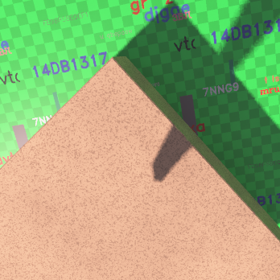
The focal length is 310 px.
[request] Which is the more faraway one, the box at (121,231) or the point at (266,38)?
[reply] The point at (266,38)
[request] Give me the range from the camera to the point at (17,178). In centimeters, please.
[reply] Roughly 22.8 centimeters
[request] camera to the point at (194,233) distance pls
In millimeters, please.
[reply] Roughly 232 millimeters
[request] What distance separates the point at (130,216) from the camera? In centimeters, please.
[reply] Roughly 23.1 centimeters
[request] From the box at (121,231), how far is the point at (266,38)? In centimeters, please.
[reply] Roughly 21.0 centimeters
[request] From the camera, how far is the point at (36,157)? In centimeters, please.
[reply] Roughly 22.3 centimeters
